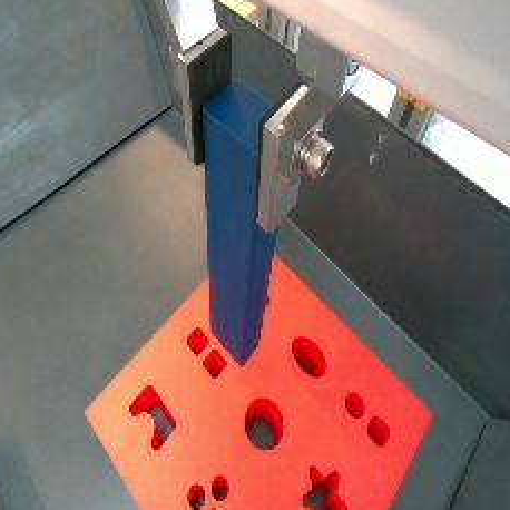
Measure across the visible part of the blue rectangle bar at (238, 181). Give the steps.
Actual size ≈ 15.4 cm
Opposite edges: (235, 81), (245, 359)
Size in pixels = sqrt((245 - 235)^2 + (359 - 81)^2) = 278 px
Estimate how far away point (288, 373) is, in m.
0.334
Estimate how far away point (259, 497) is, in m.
0.286
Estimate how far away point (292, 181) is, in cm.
11.6
